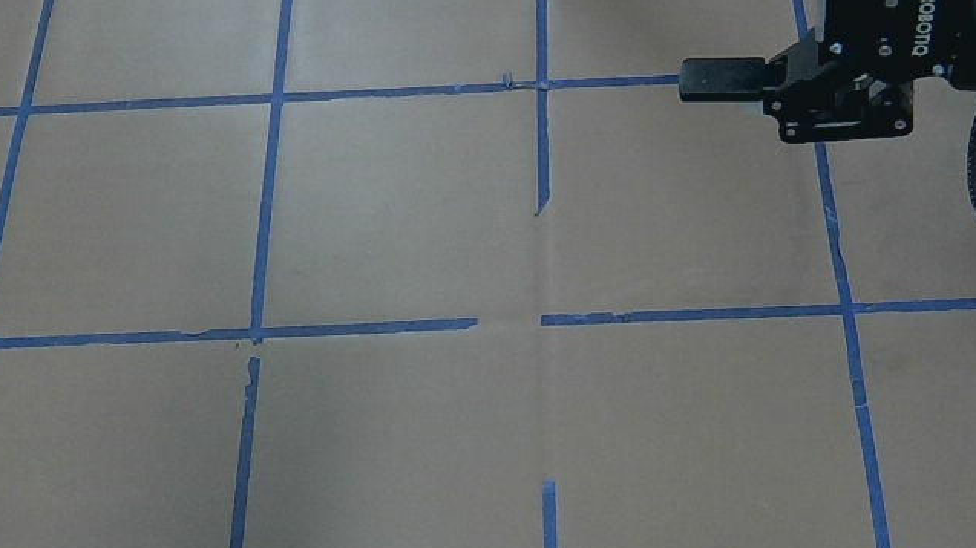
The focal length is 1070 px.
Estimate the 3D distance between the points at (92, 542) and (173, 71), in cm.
45.0
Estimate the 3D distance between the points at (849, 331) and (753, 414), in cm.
10.9
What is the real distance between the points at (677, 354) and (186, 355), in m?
0.407
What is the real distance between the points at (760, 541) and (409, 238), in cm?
38.3
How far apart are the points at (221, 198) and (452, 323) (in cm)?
24.5
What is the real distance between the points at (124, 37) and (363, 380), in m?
0.445
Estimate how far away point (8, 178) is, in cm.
97.5
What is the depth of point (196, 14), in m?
1.042
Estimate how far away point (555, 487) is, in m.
0.826
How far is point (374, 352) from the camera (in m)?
0.879
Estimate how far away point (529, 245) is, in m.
0.913
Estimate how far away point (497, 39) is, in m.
1.003
